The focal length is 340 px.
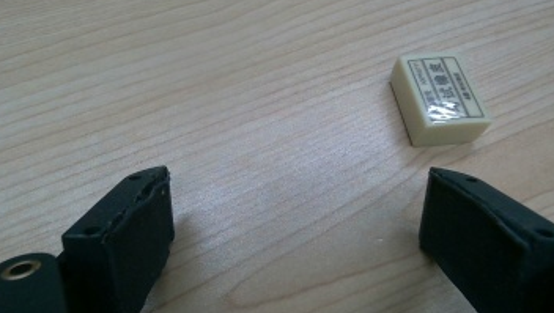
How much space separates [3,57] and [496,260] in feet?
0.60

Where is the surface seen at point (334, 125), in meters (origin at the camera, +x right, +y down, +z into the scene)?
(0.021, -0.011, 0.126)

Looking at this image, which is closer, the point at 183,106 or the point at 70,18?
the point at 183,106

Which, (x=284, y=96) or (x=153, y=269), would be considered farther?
(x=284, y=96)

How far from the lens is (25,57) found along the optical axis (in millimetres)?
138

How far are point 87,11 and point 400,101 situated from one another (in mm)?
142

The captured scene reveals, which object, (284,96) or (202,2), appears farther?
(202,2)

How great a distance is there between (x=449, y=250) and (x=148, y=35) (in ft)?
0.45

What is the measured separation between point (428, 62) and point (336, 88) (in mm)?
34

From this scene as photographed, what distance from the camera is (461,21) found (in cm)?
15.7

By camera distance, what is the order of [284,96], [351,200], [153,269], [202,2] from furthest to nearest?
[202,2]
[284,96]
[351,200]
[153,269]

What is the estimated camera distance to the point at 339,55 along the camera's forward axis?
0.471 ft

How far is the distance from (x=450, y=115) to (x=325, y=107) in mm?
42

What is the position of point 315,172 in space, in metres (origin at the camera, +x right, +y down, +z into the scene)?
(0.013, 0.005, 0.116)

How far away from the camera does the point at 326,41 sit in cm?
14.8

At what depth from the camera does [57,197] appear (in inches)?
4.23

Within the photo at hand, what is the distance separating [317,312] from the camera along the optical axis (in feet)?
0.31

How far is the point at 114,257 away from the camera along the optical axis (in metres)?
0.06

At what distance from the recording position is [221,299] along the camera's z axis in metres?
0.09

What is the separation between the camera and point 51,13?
0.15 m

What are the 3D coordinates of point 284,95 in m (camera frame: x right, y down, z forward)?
(0.003, -0.023, 0.132)

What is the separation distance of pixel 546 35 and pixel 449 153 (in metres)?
0.08

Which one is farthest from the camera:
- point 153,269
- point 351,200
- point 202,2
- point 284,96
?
point 202,2
